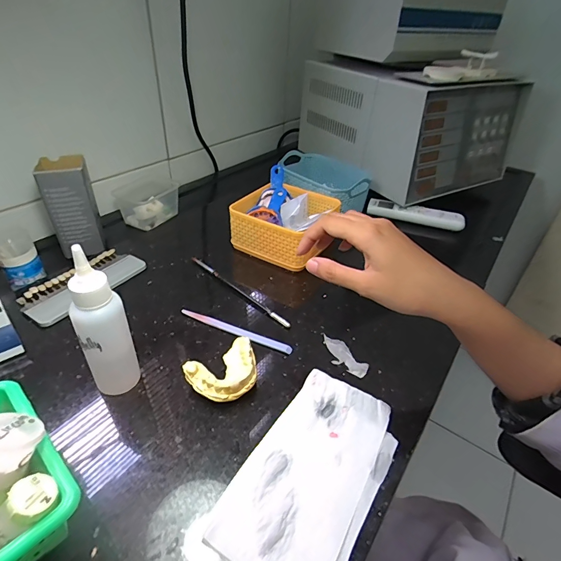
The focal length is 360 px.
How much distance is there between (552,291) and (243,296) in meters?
1.11

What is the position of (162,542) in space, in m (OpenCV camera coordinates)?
(-0.082, 0.181, 0.249)

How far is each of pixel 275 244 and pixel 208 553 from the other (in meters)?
0.35

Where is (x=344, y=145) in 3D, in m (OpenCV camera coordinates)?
(0.138, -0.292, 0.776)

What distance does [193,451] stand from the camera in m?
0.30

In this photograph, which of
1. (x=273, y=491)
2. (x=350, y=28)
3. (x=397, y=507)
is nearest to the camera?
(x=273, y=491)

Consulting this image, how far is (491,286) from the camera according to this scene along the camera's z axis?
1.36m

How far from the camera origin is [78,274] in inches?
10.71

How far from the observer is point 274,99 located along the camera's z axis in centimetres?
98.2

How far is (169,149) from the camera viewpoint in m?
0.72

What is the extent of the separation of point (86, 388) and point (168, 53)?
1.804ft

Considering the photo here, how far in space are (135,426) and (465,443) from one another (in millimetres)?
1128

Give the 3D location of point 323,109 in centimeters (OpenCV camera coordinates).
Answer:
(9.3, -37.6, 78.8)

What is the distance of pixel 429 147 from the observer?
0.65 meters

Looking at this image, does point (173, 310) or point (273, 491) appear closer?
point (273, 491)

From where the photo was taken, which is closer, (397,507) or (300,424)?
(300,424)

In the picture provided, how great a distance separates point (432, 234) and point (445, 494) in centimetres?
81.8

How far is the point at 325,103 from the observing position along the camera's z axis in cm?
77.7

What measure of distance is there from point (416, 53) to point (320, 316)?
2.111ft

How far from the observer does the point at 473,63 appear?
653 mm

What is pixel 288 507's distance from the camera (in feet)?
0.87

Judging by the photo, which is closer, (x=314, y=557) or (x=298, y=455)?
(x=314, y=557)

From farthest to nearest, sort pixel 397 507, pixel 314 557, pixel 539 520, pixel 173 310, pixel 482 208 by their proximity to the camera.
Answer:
pixel 482 208 → pixel 539 520 → pixel 397 507 → pixel 173 310 → pixel 314 557
